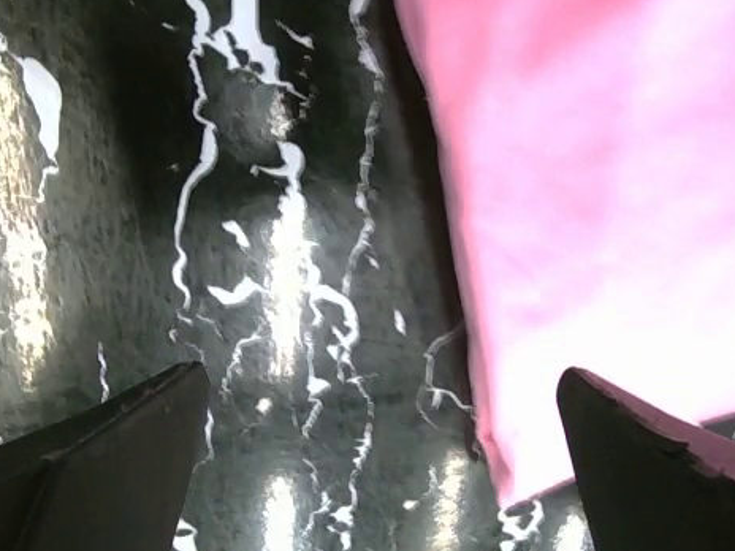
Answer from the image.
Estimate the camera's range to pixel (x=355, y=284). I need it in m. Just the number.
0.221
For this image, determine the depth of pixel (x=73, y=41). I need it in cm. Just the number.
16.8
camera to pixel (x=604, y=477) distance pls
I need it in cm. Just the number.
11.6
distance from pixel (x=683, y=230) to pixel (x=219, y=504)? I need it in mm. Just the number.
202
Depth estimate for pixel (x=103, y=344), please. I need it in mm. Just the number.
203
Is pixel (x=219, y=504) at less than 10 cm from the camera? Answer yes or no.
No.
